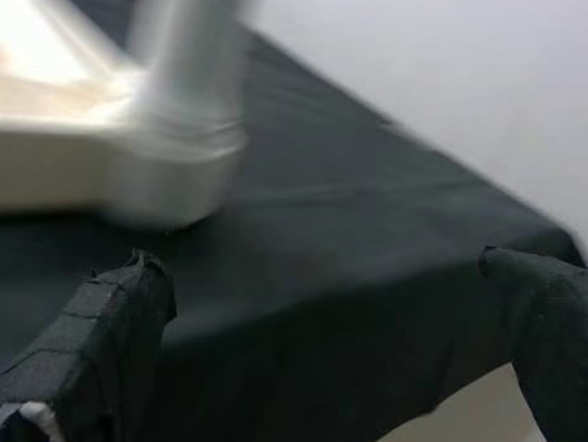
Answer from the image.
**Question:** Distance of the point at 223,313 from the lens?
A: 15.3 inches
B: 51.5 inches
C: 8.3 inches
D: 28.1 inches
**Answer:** C

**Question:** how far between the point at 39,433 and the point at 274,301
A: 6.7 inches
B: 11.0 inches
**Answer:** A

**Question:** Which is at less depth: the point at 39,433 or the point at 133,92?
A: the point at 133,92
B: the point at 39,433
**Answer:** B

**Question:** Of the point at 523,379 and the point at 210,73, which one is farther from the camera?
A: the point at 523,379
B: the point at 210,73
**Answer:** B

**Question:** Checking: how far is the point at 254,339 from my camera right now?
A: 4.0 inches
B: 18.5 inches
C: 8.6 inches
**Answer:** C

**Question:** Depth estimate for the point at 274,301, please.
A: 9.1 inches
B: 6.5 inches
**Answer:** A

